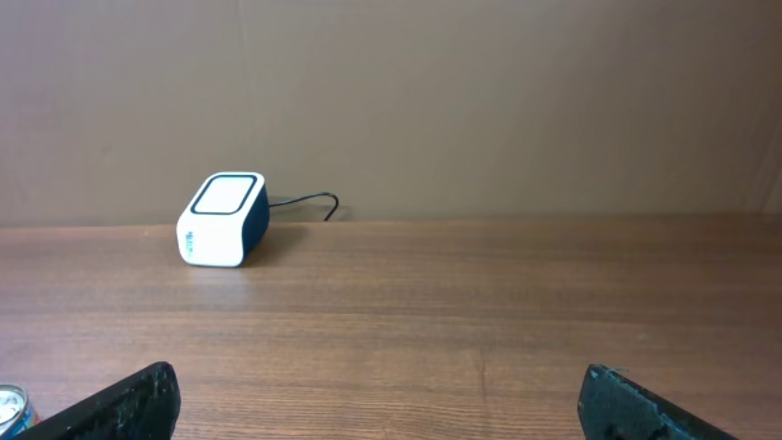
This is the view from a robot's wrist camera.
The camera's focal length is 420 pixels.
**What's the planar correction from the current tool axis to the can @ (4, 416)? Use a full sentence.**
The planar move that aligns the end effector with the can @ (4, 416) is 26.3 centimetres to the left and 16.7 centimetres down.

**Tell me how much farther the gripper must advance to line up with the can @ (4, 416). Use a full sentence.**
The fingertips would draw level with the can @ (4, 416) after a forward move of 13.6 centimetres.

